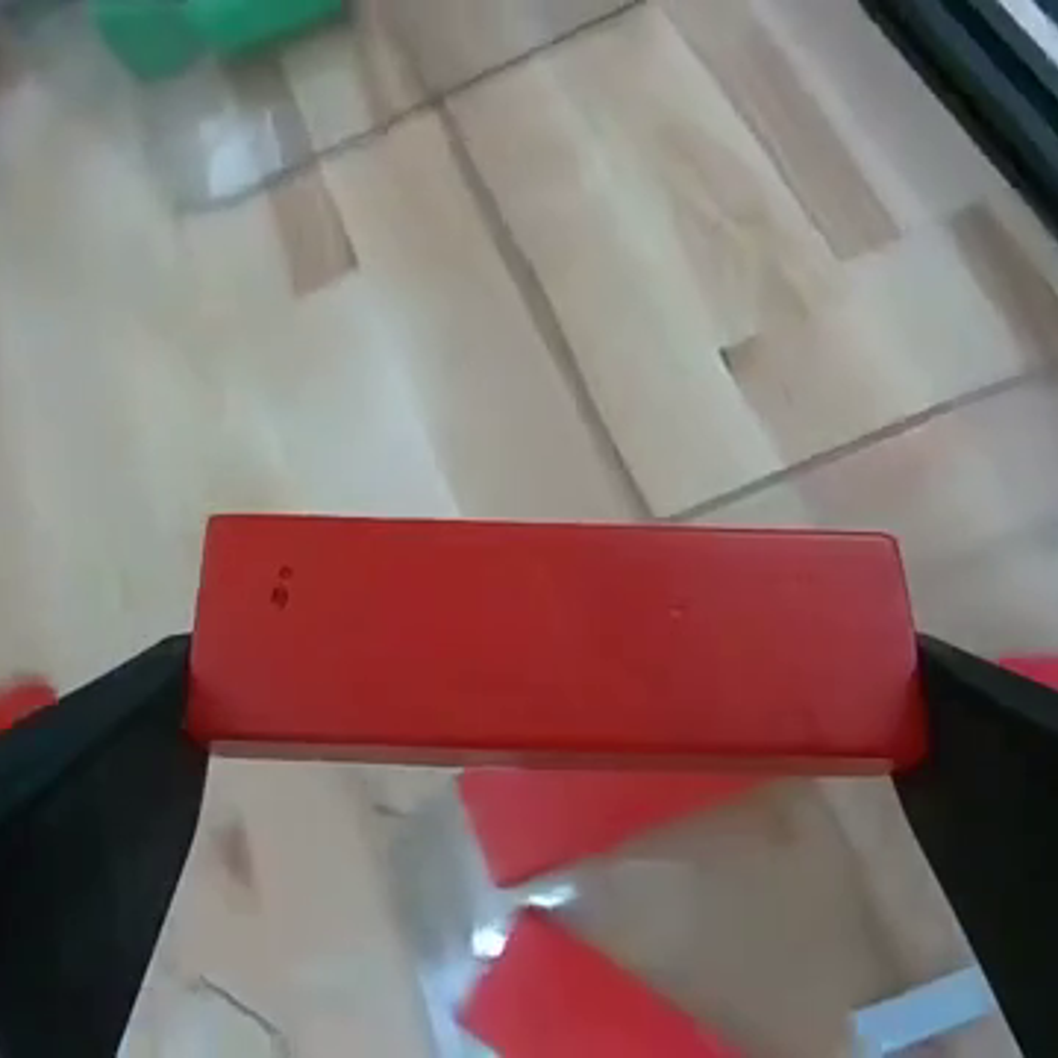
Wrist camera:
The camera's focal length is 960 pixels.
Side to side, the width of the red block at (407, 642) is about 1 inch.
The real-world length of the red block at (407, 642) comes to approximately 3 inches.
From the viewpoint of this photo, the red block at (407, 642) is 4 inches away.
